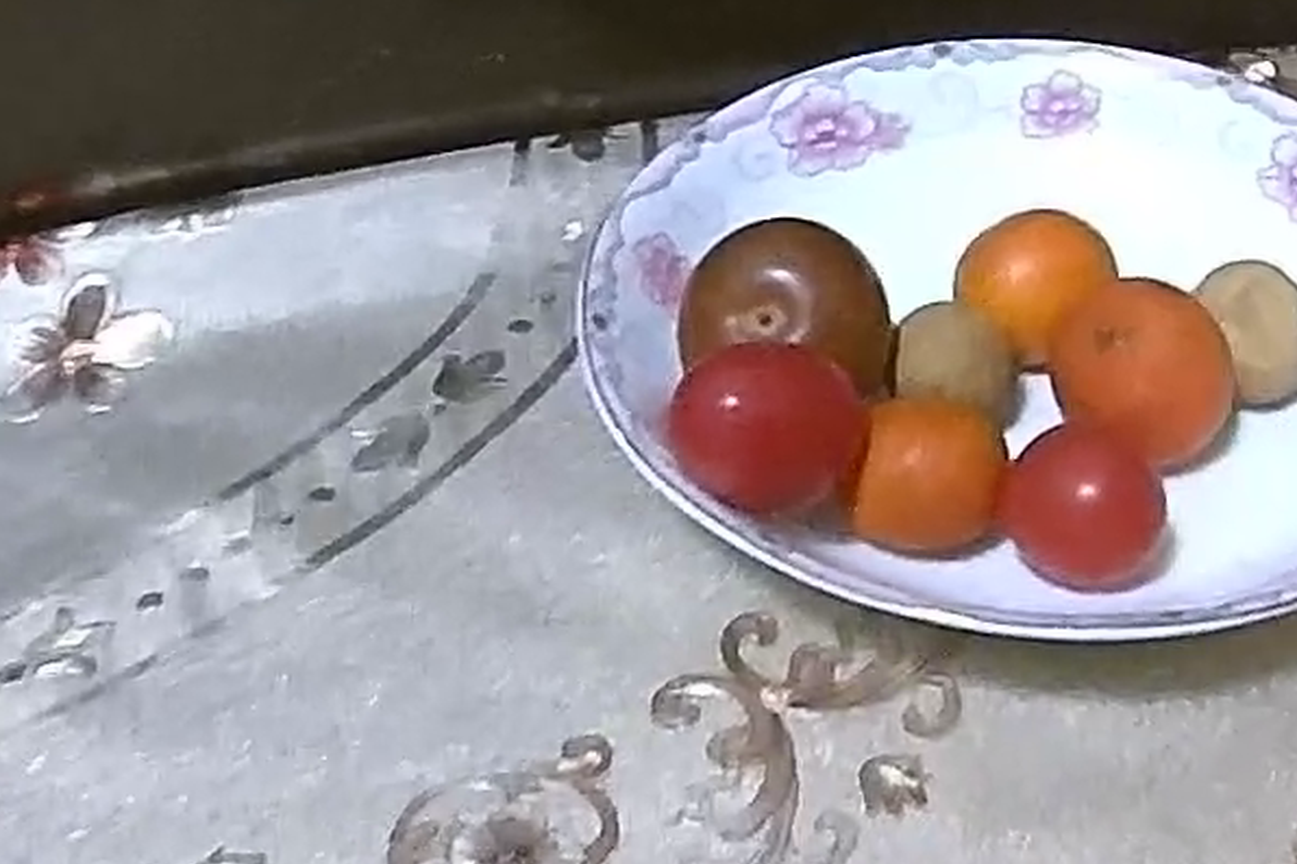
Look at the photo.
**Looking at the small red tomato located at column 769, row 425, how wide is it, in cm? Number only.**
3.5

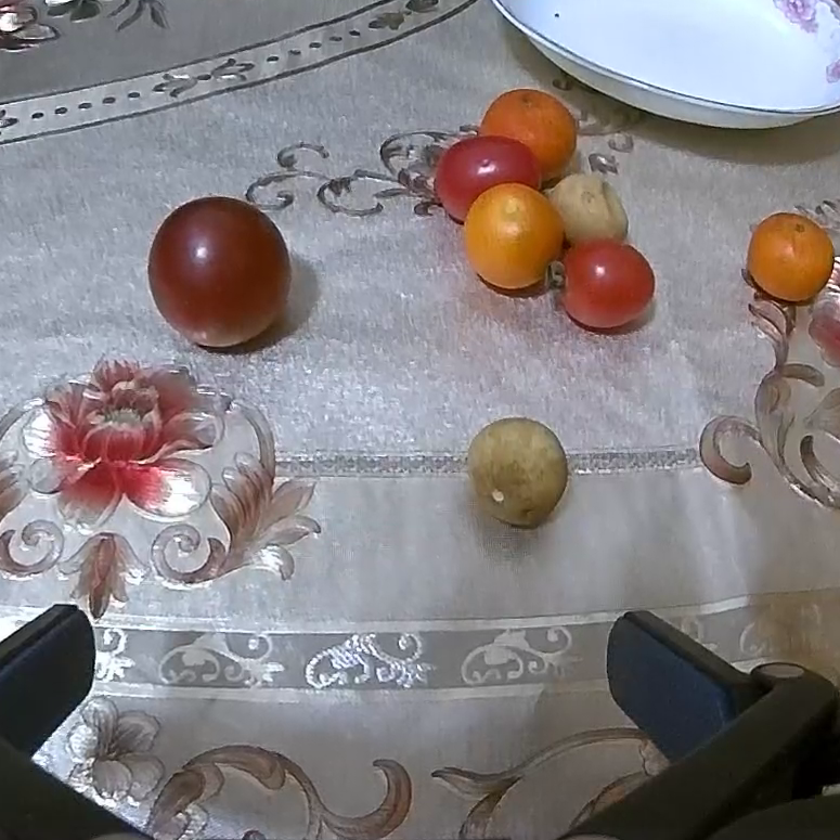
**Looking at the dark maroon round fruit located at column 217, row 260, how wide is it, in cm? Number only.**
4.0

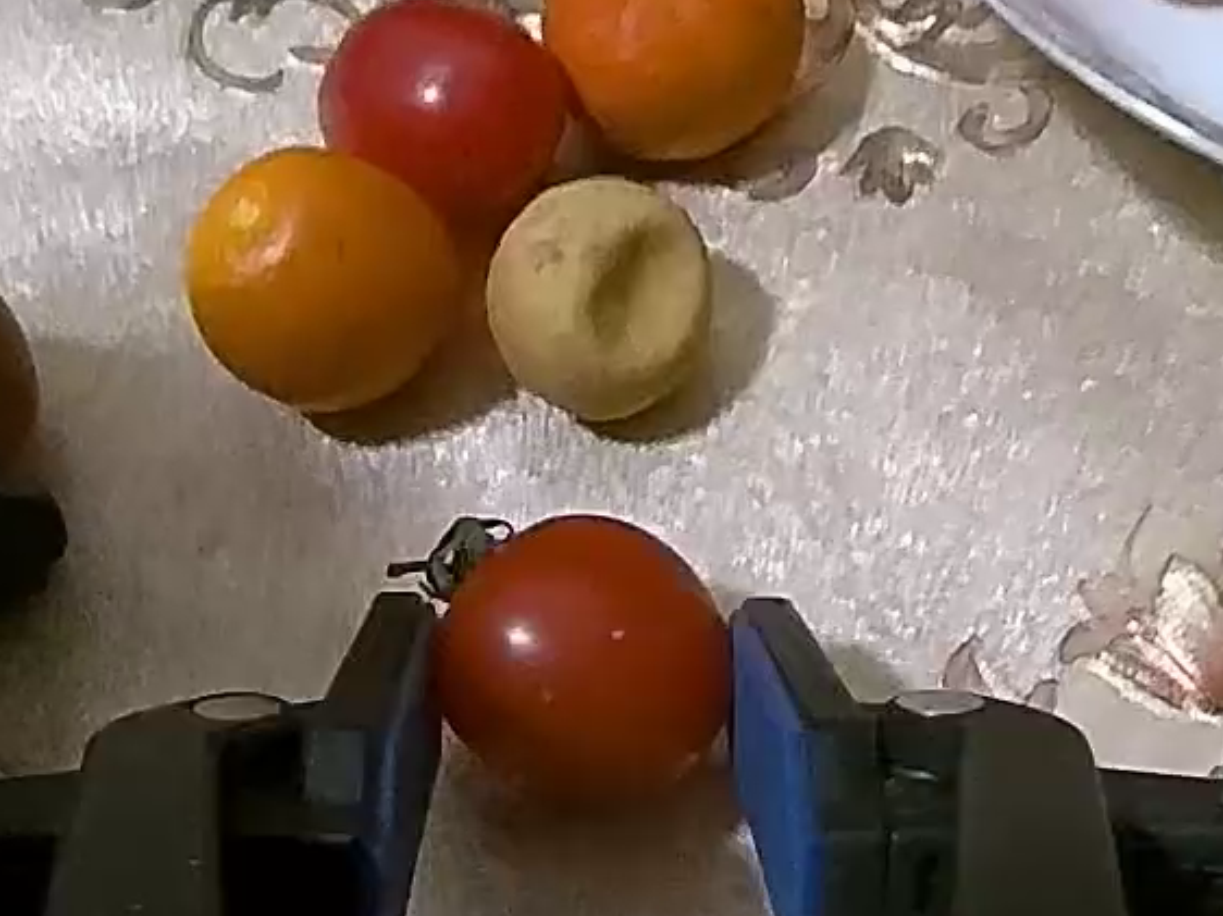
**Looking at the small tan fruit located at column 595, row 296, how wide is it, in cm? Number only.**
2.7

